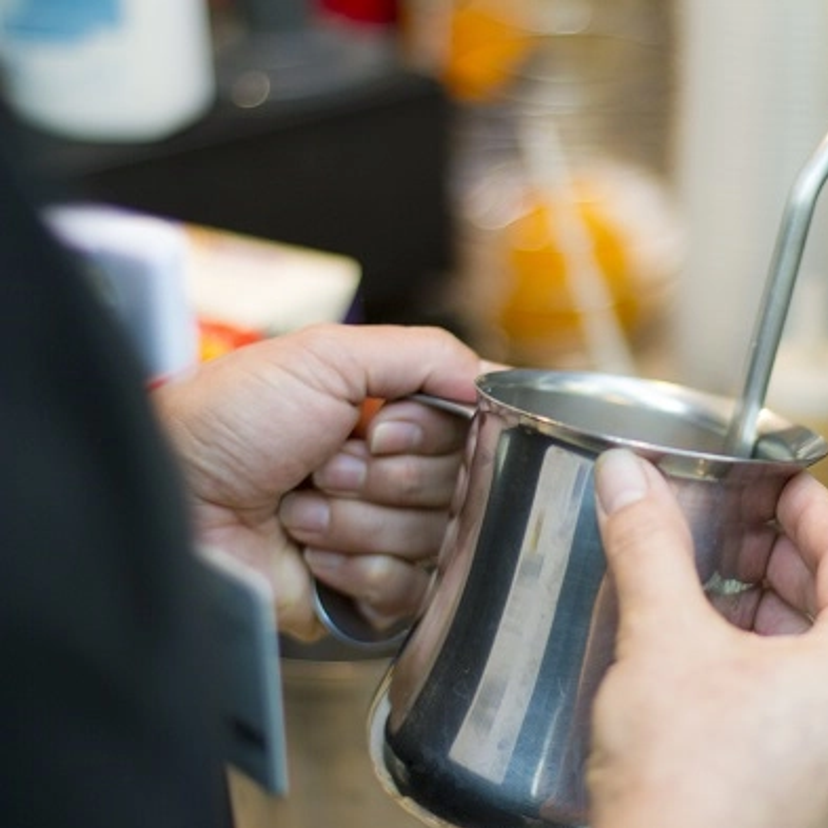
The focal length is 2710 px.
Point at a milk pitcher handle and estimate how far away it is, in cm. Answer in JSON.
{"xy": [346, 607], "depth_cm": 77.2}
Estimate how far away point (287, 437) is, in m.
0.733
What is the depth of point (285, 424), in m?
0.730
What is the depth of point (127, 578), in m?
0.488
